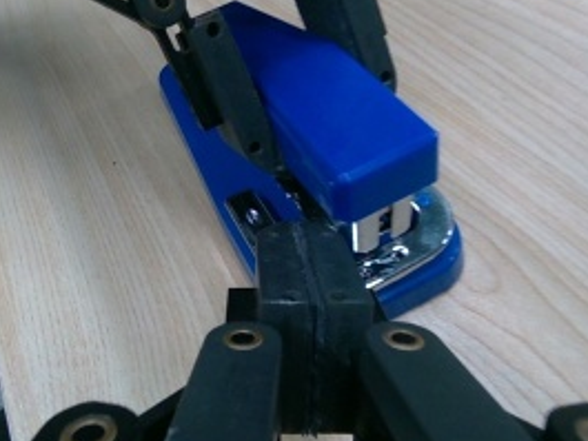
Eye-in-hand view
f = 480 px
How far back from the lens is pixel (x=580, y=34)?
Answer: It's about 19.7 centimetres away.
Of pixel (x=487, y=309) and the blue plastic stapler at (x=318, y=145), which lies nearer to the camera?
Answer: The blue plastic stapler at (x=318, y=145), by the look of it.
